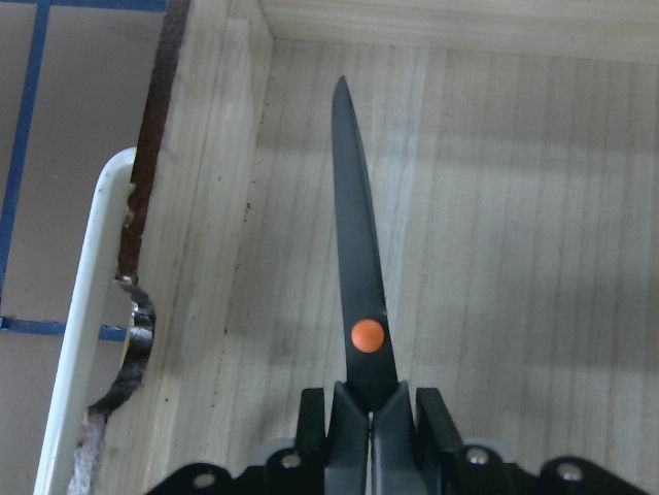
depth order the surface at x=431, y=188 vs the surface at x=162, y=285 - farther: The surface at x=431, y=188
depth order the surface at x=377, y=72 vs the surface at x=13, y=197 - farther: The surface at x=13, y=197
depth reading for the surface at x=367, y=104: 25.2 cm
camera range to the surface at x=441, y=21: 22.6 cm
